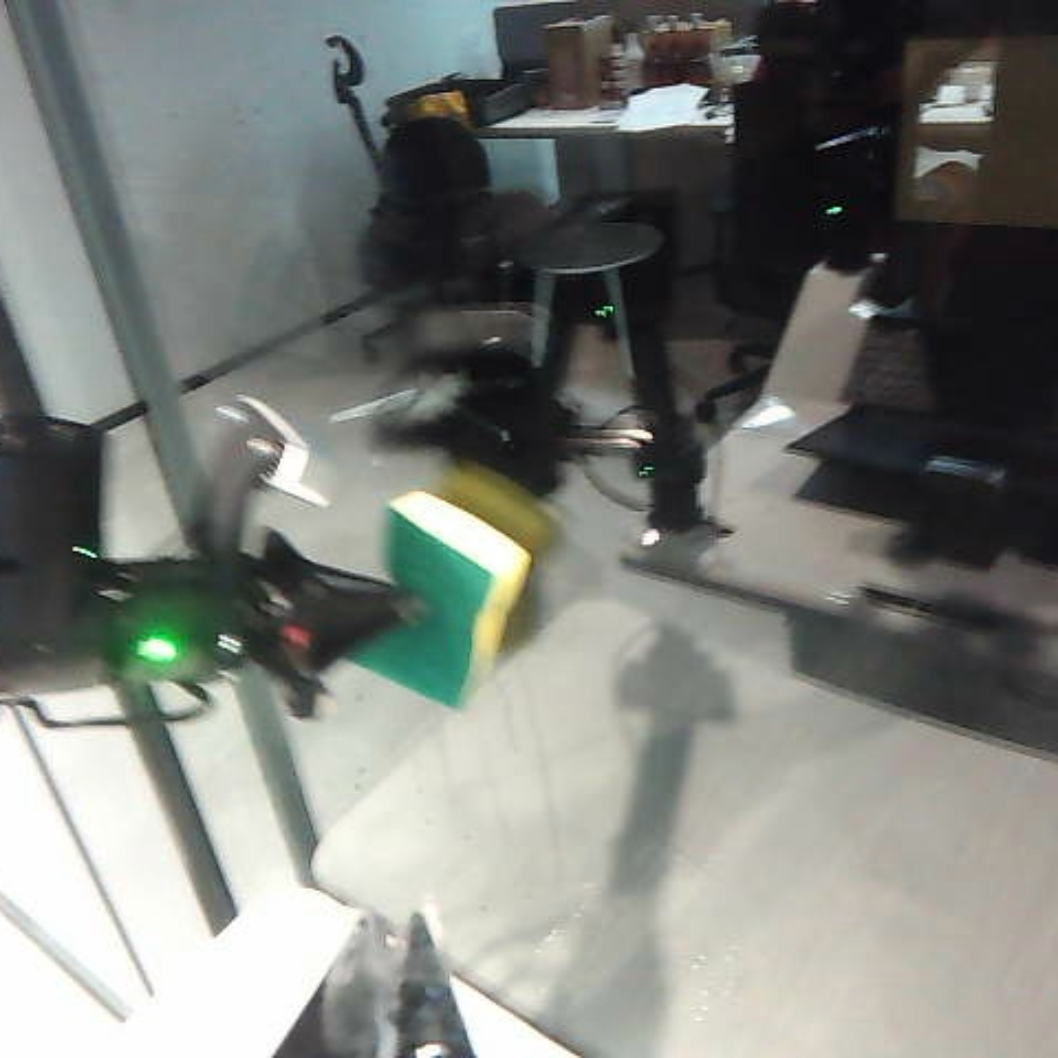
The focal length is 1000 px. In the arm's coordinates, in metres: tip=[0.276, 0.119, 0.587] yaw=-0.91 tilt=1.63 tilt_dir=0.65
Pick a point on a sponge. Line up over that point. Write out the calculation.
Sponge: pixel (455, 594)
Where the gripper would land: below the image
Error right in the image ≈ -0.035 m
Error up in the image ≈ 0.362 m
Image right, in the arm's axes = (cos(yaw), sin(yaw)) = (cos(-0.91), sin(-0.91)) = (0.614, -0.790)
Image up, in the arm's axes = (-sin(yaw), cos(yaw)) = (0.790, 0.614)
Move = error right × image right + error up × image up = -0.035 × (0.614, -0.790) + 0.362 × (0.790, 0.614) = (0.264, 0.250) m
New position = tip + move = (0.276, 0.119) + (0.264, 0.250) = (0.540, 0.369) m
Distance to move = √(0.264² + 0.250²) = 0.364 m
Lined up before the move (within 0.02 m)? 0.364 ≥ 0.02, so no
